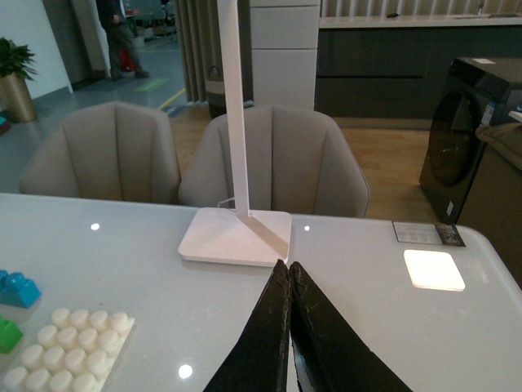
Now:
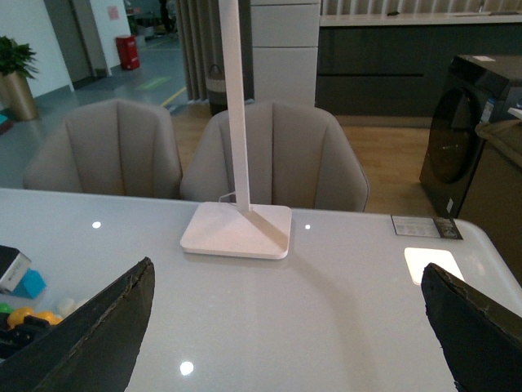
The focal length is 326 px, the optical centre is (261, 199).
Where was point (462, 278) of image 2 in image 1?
[465, 286]
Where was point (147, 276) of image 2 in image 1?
on the gripper
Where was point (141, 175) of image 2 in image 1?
[139, 179]
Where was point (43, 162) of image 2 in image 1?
[40, 166]
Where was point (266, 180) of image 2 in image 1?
[265, 184]
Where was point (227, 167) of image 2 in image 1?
[226, 171]
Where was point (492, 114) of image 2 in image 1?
[492, 117]
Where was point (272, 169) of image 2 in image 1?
[271, 173]
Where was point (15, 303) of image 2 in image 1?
[9, 313]
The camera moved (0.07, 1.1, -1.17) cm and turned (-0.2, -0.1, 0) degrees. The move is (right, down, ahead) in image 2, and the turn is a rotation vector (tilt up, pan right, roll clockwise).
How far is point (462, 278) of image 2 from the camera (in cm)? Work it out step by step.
Same point in image 1: (465, 286)
Lens distortion: small
Corrected for the turn = (465, 286) rotated by (0.2, 0.1, 0) degrees = (466, 285)
Shift in y = 285 − 278 = 7 px, too small to triangulate
Estimated depth ≈ 60.7 cm
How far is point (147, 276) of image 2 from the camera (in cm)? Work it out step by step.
Same point in image 1: it moves with the camera, so can't triangulate
Estimated depth ≈ 9.2 cm
